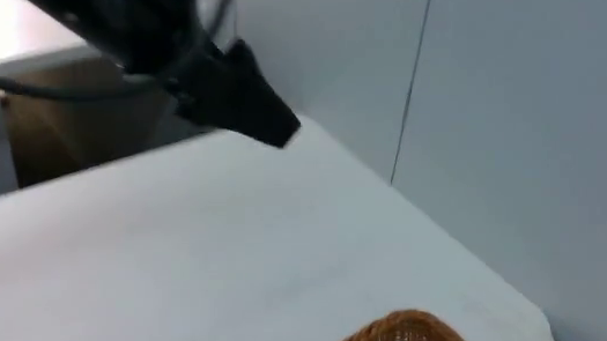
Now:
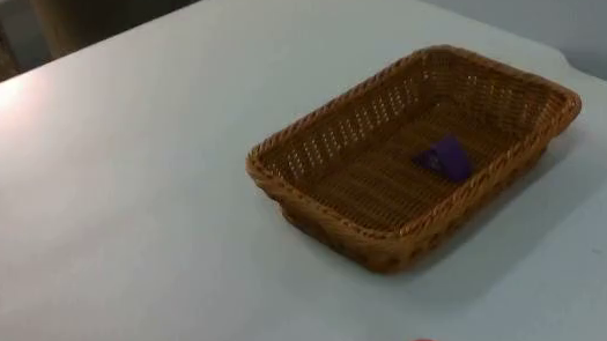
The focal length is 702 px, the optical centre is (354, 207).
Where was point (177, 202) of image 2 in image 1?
out of view
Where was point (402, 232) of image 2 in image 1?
out of view
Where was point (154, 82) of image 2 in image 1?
[95, 267]
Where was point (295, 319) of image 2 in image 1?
out of view
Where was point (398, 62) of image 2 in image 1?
[370, 328]
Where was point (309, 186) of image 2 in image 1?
out of view
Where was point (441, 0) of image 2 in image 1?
[430, 213]
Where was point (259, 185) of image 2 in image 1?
out of view
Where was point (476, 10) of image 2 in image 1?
[465, 239]
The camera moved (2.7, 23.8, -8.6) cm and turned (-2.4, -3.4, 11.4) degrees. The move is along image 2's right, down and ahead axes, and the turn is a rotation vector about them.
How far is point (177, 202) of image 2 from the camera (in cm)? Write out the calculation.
In image 1: out of view, so can't triangulate
Depth by eye ≈ 69.5 cm
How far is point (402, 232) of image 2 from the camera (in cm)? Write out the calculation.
In image 1: out of view, so can't triangulate
Depth by eye ≈ 54.7 cm
